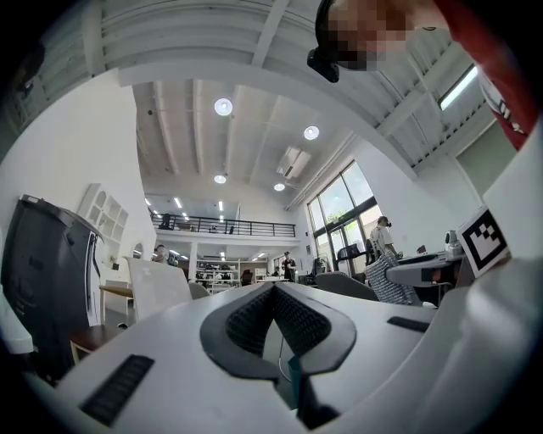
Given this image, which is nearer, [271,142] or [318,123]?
[318,123]

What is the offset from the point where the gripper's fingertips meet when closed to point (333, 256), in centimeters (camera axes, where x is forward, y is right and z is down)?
(460.2, 244.5, 141.9)

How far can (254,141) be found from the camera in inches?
174.71

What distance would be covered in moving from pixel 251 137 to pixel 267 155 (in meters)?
0.98

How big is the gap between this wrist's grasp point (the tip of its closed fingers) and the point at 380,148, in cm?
239.6

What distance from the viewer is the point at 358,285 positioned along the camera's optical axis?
0.43 m

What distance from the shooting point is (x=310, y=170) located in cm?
531.0

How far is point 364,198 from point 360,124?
3149mm

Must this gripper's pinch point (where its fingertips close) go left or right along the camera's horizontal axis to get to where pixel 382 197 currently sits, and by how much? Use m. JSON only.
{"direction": "right", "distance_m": 2.982}

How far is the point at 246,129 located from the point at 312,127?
229.5 cm

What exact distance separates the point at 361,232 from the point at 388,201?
4.501 ft

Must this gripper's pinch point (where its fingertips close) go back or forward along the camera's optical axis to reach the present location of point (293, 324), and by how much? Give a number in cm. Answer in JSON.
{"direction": "back", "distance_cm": 3.1}

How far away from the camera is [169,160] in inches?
168.33

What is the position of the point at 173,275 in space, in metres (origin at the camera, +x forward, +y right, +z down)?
(0.652, -0.619, 0.351)

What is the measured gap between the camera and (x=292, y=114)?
3485 mm

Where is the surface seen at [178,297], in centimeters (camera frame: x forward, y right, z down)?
(60.1, -56.3, 47.0)

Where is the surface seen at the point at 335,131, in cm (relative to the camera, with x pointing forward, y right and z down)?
(393.2, 239.6, -330.8)

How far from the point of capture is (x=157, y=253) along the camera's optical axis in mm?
2355

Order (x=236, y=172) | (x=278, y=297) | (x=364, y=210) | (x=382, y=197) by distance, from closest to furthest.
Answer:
(x=278, y=297), (x=382, y=197), (x=364, y=210), (x=236, y=172)

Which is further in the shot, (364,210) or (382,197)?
(364,210)

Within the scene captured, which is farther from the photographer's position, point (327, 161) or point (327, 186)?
point (327, 186)

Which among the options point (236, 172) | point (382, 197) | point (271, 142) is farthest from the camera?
point (236, 172)

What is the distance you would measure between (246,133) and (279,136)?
4.022 feet

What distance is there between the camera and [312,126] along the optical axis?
3.47 metres

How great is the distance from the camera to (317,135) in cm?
369.5

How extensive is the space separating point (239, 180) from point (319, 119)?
168.73 inches

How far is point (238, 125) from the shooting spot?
379.8 cm
